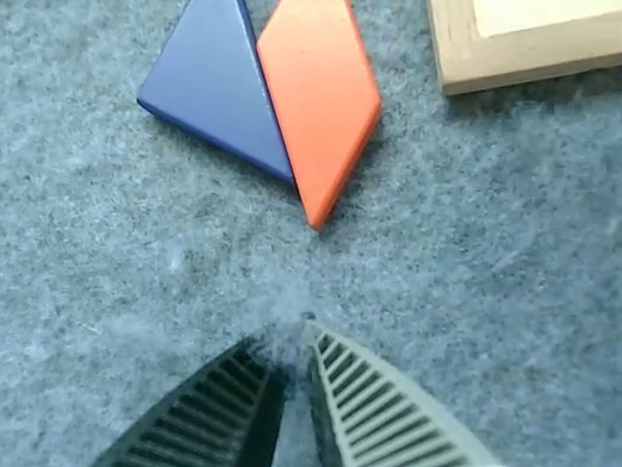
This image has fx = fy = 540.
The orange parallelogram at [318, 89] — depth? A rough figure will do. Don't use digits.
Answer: One hundred thirty-three millimetres
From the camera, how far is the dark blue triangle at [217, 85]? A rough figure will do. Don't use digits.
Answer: One hundred thirty-eight millimetres
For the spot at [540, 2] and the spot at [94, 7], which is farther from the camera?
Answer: The spot at [94, 7]
